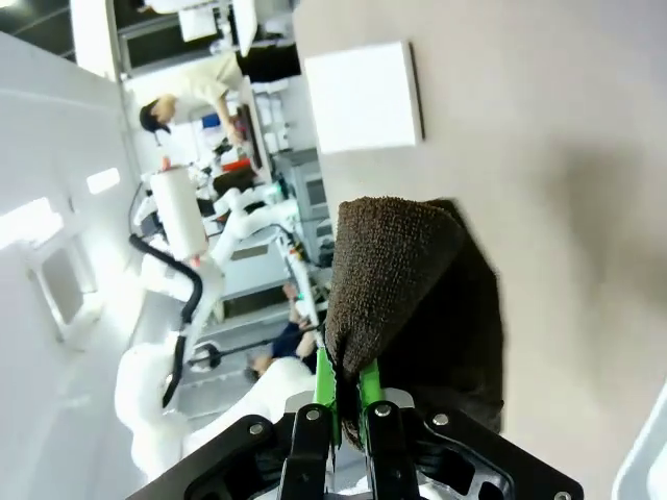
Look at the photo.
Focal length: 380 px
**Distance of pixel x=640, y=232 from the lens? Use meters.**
Estimated at 0.161 meters.

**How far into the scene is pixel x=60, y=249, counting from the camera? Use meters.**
I'd say 2.561 meters.

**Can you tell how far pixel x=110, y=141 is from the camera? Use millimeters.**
It's 4425 millimeters away.

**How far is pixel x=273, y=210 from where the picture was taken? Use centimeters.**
It's about 223.3 centimeters away.

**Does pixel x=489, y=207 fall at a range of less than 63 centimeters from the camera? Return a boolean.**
true

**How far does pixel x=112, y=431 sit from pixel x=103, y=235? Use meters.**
My estimate is 2.087 meters.

